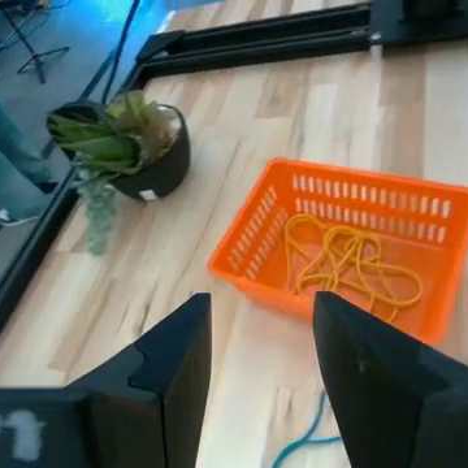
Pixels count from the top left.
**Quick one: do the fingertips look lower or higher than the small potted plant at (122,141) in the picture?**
lower

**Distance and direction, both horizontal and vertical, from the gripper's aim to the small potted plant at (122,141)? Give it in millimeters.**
103 mm left, then 10 mm up

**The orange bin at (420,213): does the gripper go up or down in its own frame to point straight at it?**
down

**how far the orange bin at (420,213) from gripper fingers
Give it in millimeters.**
~230 mm

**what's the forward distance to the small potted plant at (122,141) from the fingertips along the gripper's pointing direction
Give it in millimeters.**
~278 mm

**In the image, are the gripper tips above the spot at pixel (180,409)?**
yes

